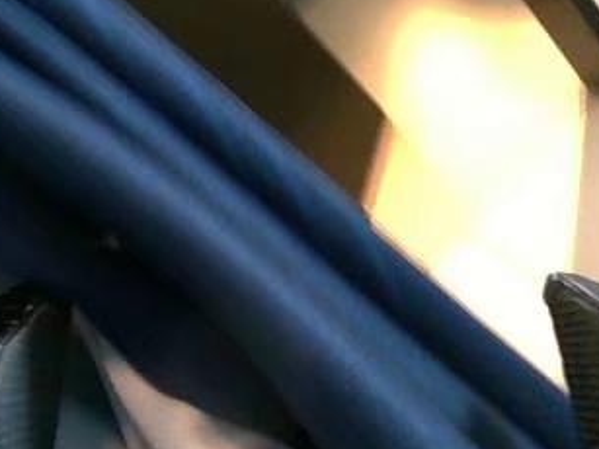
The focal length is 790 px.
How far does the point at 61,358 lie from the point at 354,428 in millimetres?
37

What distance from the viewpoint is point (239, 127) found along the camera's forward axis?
4.62 inches

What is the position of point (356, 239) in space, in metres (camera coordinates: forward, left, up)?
(0.118, -0.008, -0.002)

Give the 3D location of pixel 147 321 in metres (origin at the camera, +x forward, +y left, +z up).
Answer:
(0.106, 0.021, -0.013)

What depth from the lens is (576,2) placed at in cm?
116.6

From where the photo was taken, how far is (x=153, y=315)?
0.106 meters

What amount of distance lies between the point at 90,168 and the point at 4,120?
0.014m

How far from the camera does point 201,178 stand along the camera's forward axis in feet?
0.339

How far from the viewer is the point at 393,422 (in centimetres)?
9.3

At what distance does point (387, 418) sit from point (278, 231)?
30 mm

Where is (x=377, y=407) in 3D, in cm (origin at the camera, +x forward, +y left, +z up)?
(9.3, -0.9, -2.1)

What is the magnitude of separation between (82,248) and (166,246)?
0.045ft

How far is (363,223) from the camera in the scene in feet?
0.409

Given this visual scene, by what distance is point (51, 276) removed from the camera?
10.2 cm

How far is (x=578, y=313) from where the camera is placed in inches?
4.14

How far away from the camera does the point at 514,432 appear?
0.108 meters
